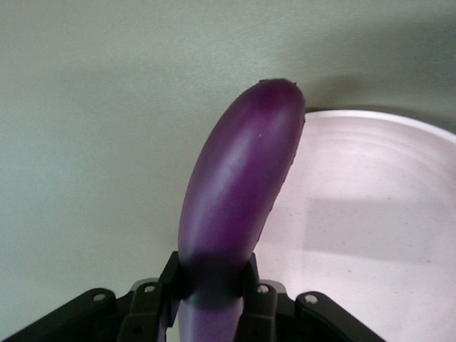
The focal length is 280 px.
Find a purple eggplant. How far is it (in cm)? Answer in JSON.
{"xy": [244, 162], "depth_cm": 9.6}
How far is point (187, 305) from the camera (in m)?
0.133
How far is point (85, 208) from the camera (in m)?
0.260
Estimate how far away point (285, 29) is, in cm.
15.1
